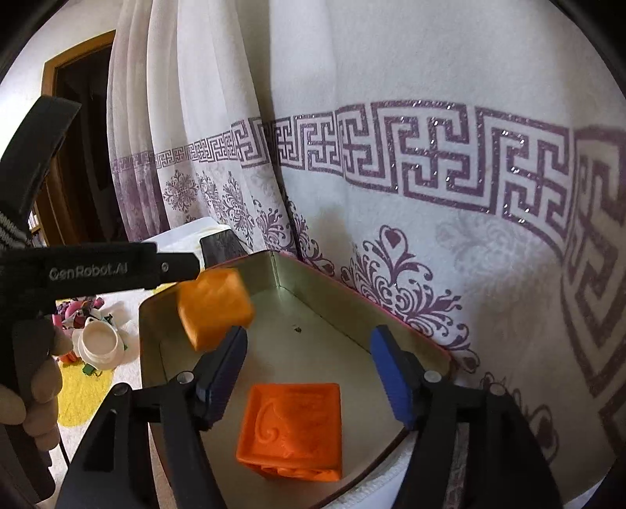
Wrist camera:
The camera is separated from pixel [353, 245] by 18 cm.
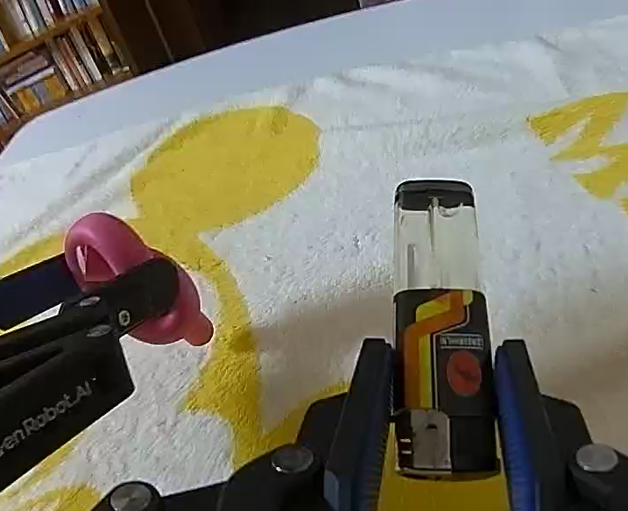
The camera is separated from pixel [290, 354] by 24 cm.
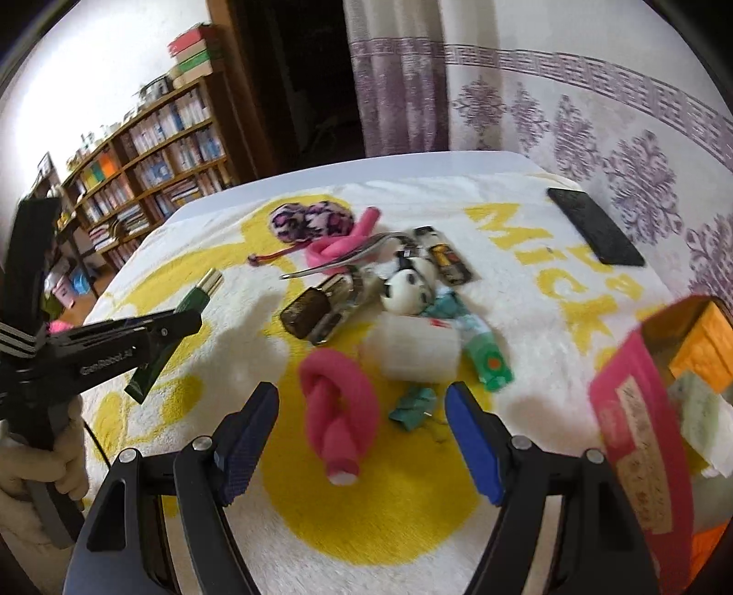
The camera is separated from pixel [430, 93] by 47 cm.
